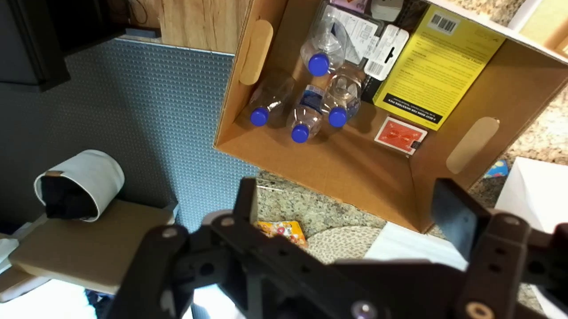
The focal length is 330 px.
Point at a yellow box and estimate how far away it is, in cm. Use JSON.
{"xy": [439, 67], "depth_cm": 59.4}
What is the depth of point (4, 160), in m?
2.38
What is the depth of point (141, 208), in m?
2.24
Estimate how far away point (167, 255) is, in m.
0.10
